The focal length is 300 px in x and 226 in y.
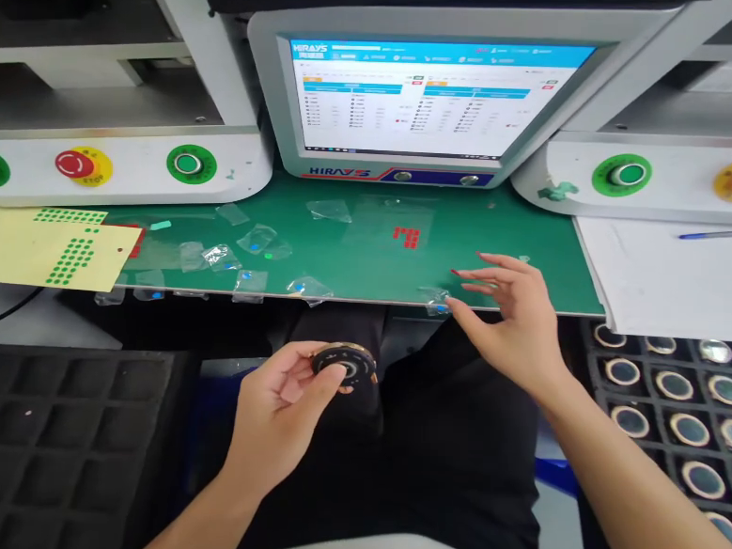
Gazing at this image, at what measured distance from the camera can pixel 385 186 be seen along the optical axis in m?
0.402

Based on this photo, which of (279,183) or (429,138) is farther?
(279,183)

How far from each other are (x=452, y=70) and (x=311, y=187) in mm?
223

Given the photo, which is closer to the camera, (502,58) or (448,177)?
(502,58)

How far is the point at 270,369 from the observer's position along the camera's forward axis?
0.210 m

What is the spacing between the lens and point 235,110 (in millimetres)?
272

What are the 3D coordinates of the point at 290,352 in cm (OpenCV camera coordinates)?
(-5.6, 7.4, 21.9)

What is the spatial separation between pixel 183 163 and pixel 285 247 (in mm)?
172

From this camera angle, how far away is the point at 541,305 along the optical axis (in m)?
0.259

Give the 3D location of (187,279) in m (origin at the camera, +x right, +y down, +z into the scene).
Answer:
(-0.208, 0.007, 0.325)

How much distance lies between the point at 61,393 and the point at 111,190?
357 millimetres

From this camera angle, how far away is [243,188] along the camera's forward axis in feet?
1.137

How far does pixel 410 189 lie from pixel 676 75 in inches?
12.31

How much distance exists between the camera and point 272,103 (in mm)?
251

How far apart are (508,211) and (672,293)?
199 millimetres

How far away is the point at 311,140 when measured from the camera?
12.27 inches

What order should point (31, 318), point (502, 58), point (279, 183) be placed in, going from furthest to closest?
point (31, 318)
point (279, 183)
point (502, 58)

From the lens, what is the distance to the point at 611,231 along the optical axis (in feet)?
1.329

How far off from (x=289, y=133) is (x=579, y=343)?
57.1 centimetres

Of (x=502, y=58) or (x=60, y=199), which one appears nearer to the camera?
(x=502, y=58)

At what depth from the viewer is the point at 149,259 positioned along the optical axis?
1.082ft

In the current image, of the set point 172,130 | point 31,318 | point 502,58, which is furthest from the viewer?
point 31,318

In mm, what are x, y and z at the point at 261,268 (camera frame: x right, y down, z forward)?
(-126, -11, 341)
